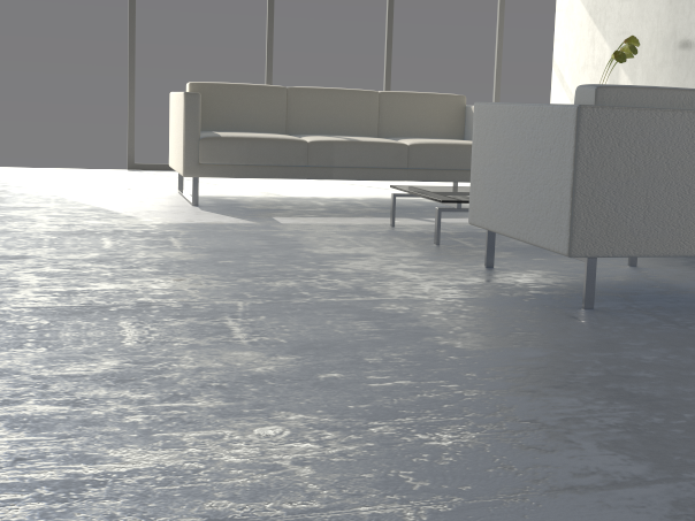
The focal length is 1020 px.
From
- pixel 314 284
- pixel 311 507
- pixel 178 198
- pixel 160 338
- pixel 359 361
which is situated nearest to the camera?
pixel 311 507

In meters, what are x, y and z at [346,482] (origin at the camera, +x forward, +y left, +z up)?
(1.55, 0.00, -0.34)

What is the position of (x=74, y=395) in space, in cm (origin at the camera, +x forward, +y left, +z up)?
(197, 51, -25)

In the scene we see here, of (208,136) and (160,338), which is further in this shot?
(208,136)

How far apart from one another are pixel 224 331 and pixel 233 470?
37.8 inches

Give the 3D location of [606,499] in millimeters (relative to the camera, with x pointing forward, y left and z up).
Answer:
(1503, -386, -356)

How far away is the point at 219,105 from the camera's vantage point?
594 centimetres

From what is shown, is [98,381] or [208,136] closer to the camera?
[98,381]

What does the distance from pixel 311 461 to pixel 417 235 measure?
295cm

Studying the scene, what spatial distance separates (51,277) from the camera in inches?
126

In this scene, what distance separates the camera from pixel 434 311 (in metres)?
2.86

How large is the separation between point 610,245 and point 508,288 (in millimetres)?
444

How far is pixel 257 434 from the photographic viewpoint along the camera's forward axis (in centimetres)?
177

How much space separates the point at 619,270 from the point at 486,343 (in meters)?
1.39

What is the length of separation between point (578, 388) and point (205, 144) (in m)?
3.58

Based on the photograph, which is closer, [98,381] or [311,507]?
[311,507]

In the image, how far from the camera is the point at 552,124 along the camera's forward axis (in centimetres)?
298

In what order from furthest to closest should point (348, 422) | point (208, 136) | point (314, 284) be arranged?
point (208, 136)
point (314, 284)
point (348, 422)

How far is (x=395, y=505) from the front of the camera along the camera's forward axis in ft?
4.82

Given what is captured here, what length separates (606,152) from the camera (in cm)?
287

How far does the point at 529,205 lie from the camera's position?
124 inches

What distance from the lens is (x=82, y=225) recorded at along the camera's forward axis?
4.45 m

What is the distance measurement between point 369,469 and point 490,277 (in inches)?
75.6
